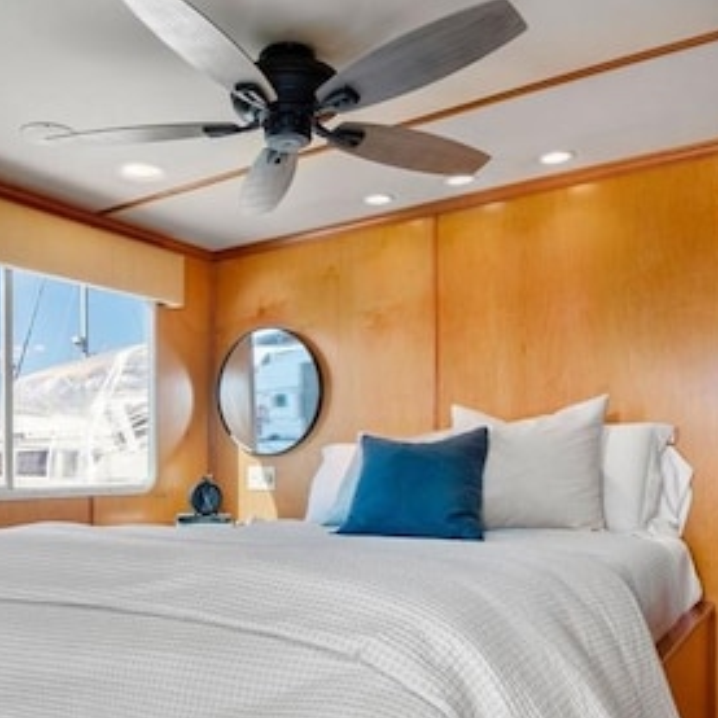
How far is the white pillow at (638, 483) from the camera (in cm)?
274.0
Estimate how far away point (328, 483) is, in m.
3.283
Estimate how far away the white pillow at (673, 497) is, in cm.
280.9
